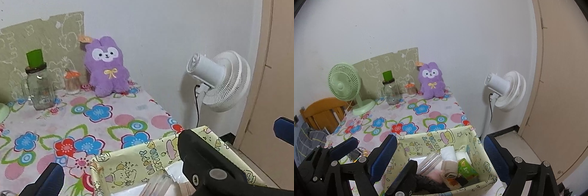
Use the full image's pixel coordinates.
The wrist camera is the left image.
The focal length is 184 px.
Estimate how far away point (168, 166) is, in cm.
27.9
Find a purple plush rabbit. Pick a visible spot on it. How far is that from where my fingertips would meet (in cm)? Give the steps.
Where the fingertips would meet: at (135, 160), depth ≈ 13.1 cm
Purple plush rabbit: at (107, 67), depth ≈ 57.7 cm
Forward = object depth - fingertip depth = 57.7 - 13.1 = 44.6 cm
Right of the fingertips ≈ -9.1 cm
Down from the fingertips ≈ -18.2 cm
Straight-line distance = √(forward² + right² + down²) = √(44.6² + (-9.1)² + (-18.2)²) = 49.0 cm
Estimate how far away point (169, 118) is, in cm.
48.1
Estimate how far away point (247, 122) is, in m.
1.18
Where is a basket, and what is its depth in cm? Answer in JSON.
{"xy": [152, 158], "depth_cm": 26.9}
